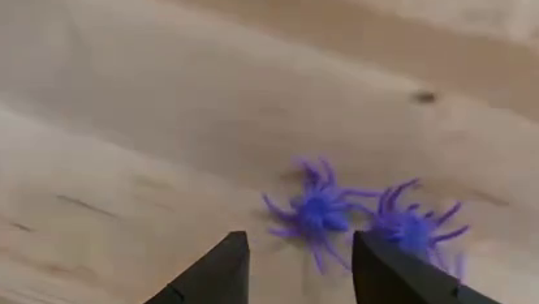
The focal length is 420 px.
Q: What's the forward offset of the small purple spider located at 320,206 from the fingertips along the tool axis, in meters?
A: About 0.023 m, forward only.
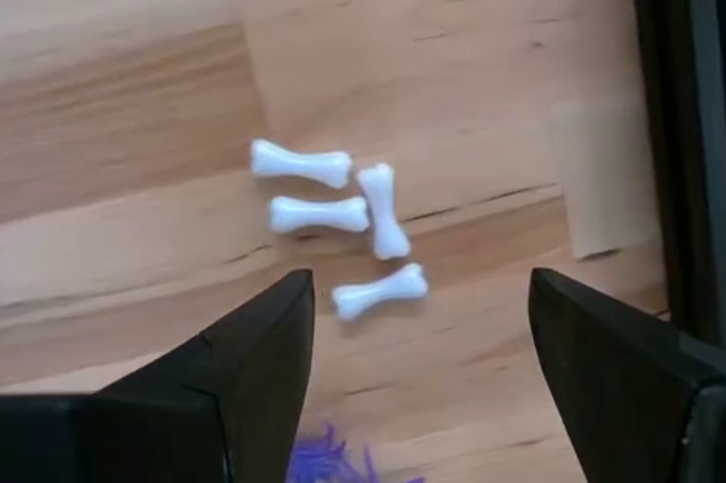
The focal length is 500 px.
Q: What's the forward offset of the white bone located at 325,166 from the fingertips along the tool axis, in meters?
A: About 0.031 m, forward only.
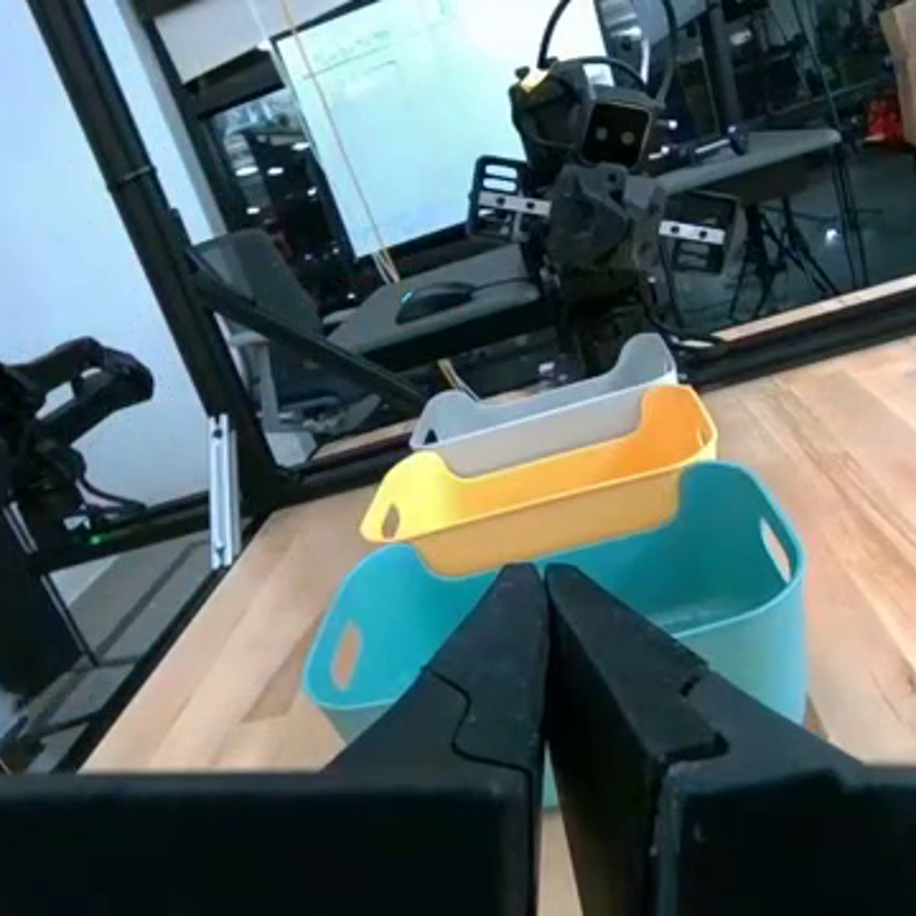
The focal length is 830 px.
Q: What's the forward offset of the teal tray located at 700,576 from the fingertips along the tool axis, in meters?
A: About 0.275 m, forward only.
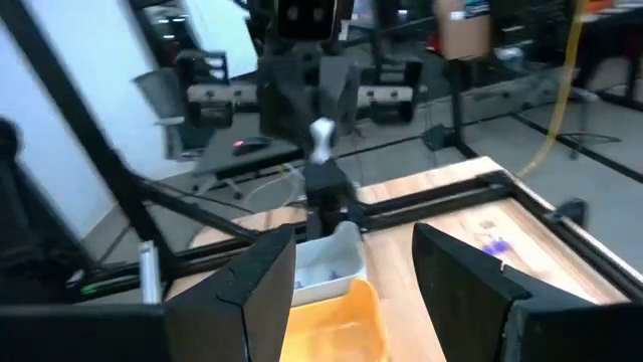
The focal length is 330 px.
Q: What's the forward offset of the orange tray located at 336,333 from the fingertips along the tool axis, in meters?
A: About 0.275 m, forward only.
